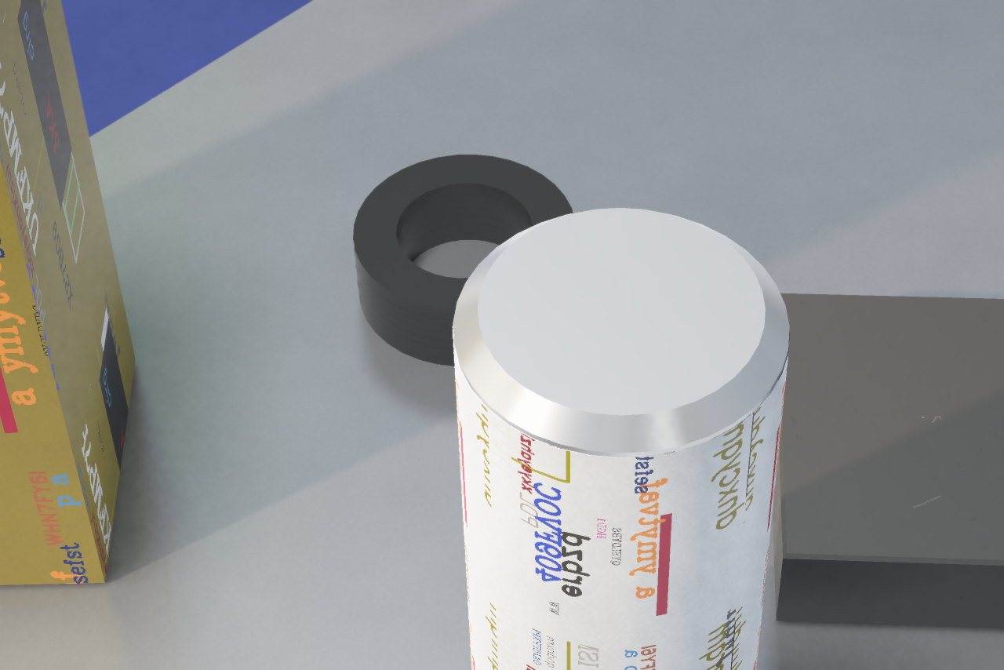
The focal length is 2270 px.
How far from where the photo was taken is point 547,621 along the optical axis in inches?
14.79

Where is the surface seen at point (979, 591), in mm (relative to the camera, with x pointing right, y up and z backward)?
(98, -52, -465)

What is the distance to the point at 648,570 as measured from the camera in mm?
361

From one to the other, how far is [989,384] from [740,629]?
0.126m

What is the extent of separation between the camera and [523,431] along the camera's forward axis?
344 mm

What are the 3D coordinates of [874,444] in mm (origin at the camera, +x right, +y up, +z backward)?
(79, -23, -480)

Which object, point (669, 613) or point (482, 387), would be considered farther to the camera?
point (669, 613)

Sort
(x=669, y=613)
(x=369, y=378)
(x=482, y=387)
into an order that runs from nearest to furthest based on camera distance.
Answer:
1. (x=482, y=387)
2. (x=669, y=613)
3. (x=369, y=378)

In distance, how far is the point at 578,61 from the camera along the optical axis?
0.603 m

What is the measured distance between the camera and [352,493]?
50.3 centimetres

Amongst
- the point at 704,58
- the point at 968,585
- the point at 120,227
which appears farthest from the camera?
the point at 704,58

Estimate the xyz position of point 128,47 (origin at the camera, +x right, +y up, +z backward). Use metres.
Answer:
(-0.292, 0.225, -1.774)

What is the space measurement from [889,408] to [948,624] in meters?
0.048

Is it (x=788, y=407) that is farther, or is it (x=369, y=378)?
(x=369, y=378)

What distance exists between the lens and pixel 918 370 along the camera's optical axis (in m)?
0.494

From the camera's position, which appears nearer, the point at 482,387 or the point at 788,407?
the point at 482,387

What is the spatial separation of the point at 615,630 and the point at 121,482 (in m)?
0.171

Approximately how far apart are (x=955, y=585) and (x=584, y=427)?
15.2cm

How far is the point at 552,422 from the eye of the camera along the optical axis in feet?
1.121

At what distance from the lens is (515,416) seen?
1.129 feet

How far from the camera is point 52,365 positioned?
43.8 centimetres

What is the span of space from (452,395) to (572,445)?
183 mm

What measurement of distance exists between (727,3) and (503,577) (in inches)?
11.10
